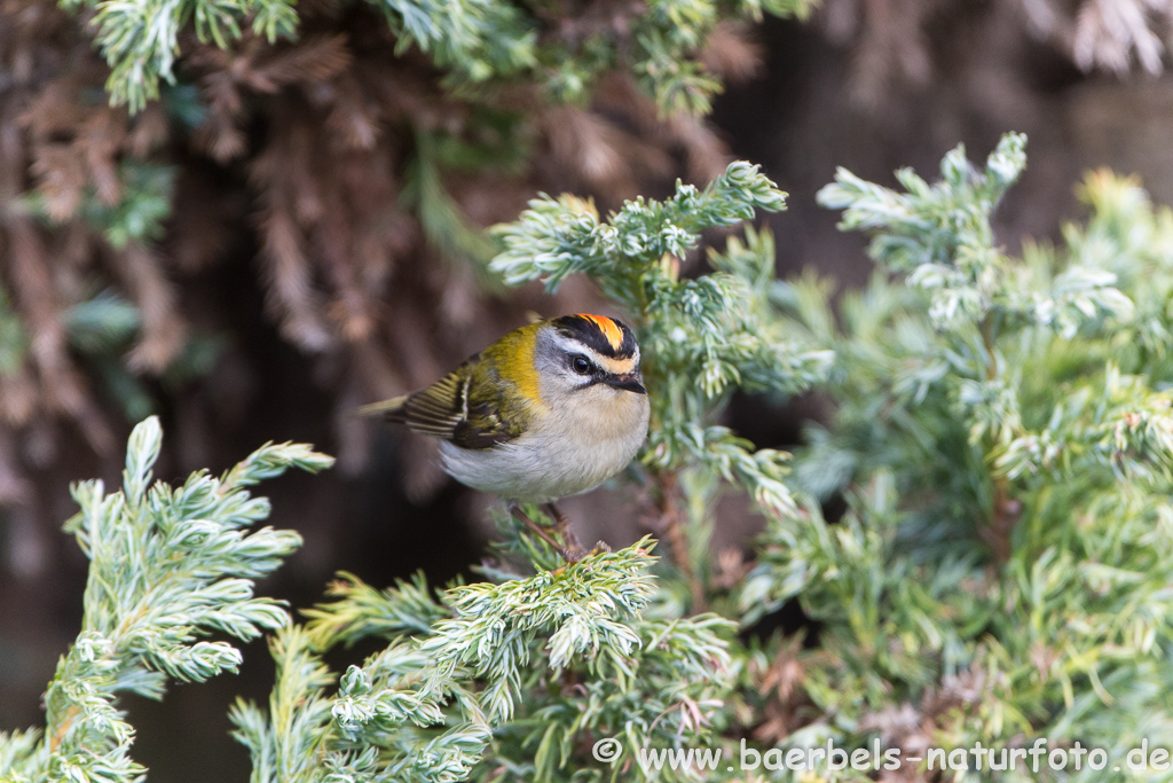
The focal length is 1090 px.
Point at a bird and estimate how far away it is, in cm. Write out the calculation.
Pixel: (536, 416)
Opposite edges: (360, 413), (644, 388)
Size in pixels = sqrt((644 - 360)^2 + (413 - 388)^2) = 285 px
Actual size: about 7.2 cm
Distance from the camera = focal length * actual size / size in pixels = 1090 * 7.2 / 285 = 27.5 cm
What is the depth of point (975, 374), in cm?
26.9
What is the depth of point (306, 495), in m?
0.39
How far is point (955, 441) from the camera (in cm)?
29.0
